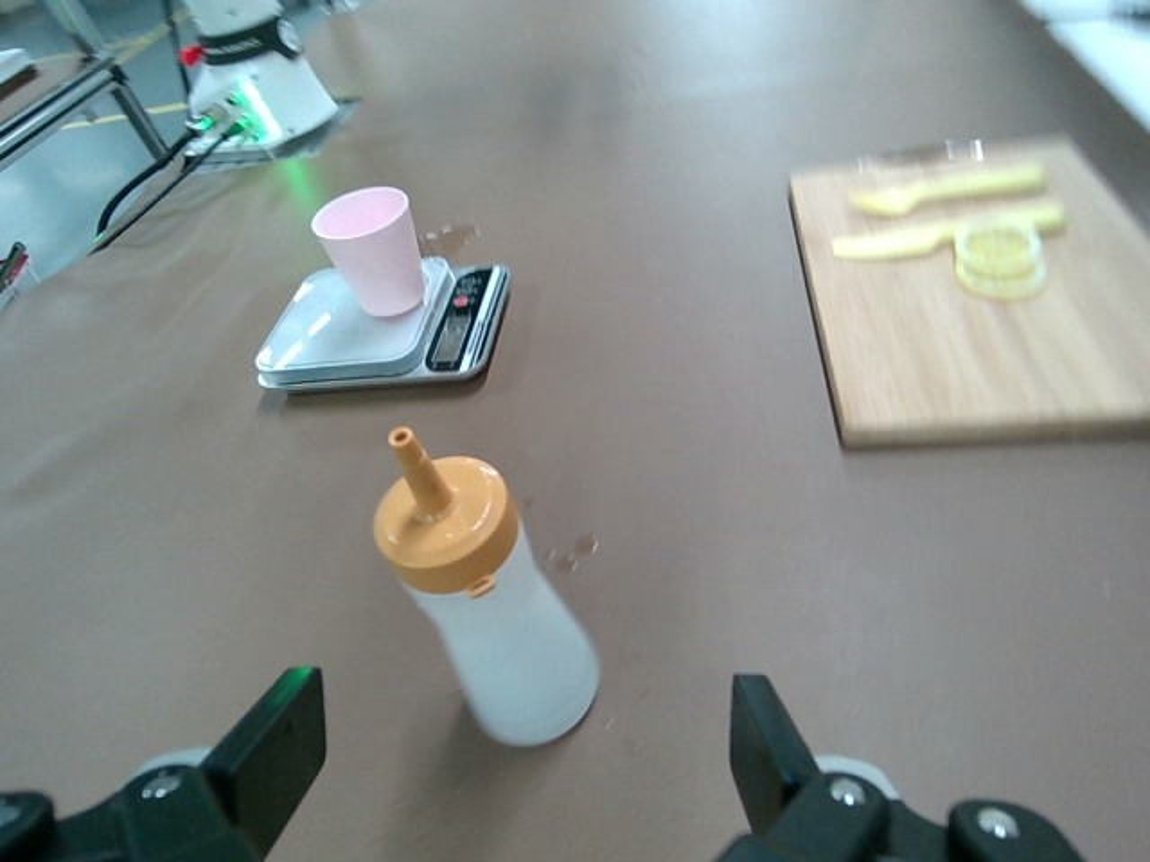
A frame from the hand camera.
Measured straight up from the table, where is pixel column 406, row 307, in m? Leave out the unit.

0.041

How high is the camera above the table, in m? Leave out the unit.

0.360

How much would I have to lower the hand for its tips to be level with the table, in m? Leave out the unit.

0.204

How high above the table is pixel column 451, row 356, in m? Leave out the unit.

0.021

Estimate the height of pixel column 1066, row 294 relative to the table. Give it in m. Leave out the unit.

0.017

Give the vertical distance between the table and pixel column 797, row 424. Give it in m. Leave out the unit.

0.000

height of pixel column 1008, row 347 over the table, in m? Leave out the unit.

0.017

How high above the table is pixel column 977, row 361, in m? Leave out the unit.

0.016

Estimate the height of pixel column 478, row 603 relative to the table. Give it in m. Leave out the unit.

0.132

